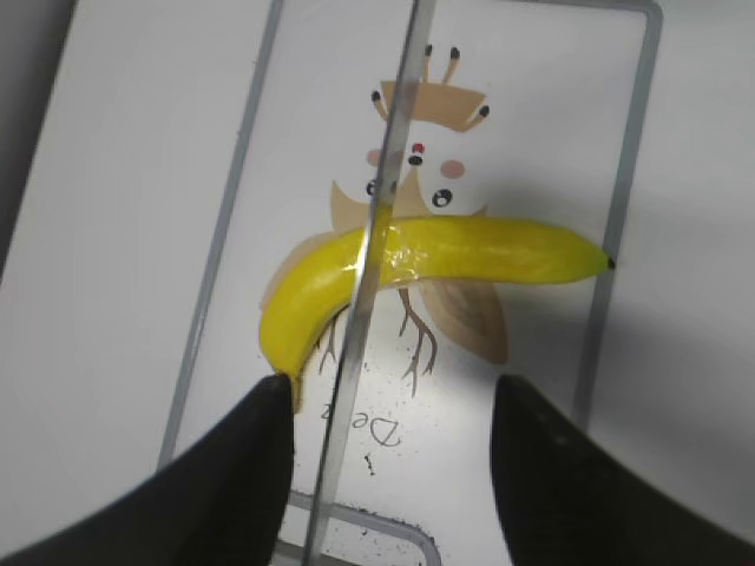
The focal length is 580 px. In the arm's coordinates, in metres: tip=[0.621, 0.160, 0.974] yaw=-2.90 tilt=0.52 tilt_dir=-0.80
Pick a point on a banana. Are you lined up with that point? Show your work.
Banana: pixel (525, 252)
Going straight down, the gripper lands at: (486, 361)
Offset right in the picture ≈ 0.021 m
Offset up in the picture ≈ 0.053 m
Picture right, in the arm's axes = (cos(yaw), sin(yaw)) = (cos(-2.90), sin(-2.90)) = (-0.971, -0.239)
Picture up, in the arm's axes = (-sin(yaw), cos(yaw)) = (0.239, -0.971)
Move = offset right · picture right + offset up · picture up = 0.021 · (-0.971, -0.239) + 0.053 · (0.239, -0.971) = (-0.008, -0.056) m
Target = tip + move = (0.621, 0.160) + (-0.008, -0.056) = (0.613, 0.104) m
Distance to move = √((-0.008)² + (-0.056)²) = 0.057 m
Lined up (within 0.02 m)? 0.057 ≥ 0.02, so no
